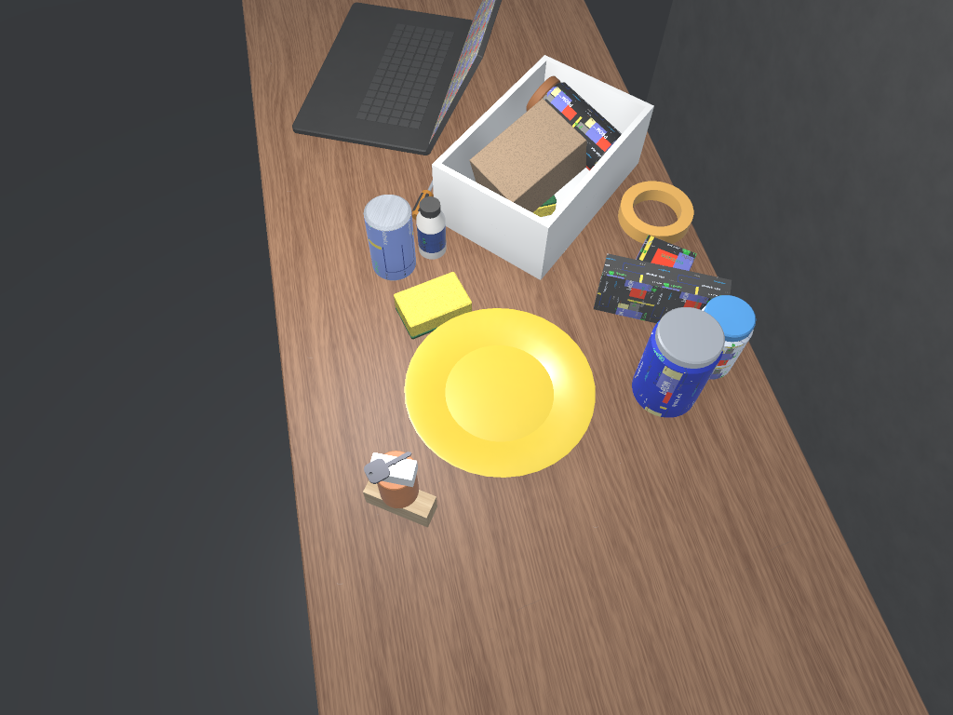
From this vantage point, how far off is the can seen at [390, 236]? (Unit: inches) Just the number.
39.8

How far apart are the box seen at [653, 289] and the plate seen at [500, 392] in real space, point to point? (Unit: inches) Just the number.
10.0

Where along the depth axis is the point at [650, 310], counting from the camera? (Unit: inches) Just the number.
41.3

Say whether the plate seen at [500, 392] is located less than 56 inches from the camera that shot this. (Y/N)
Y

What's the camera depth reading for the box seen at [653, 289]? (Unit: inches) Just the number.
39.6

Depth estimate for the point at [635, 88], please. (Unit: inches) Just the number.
94.2

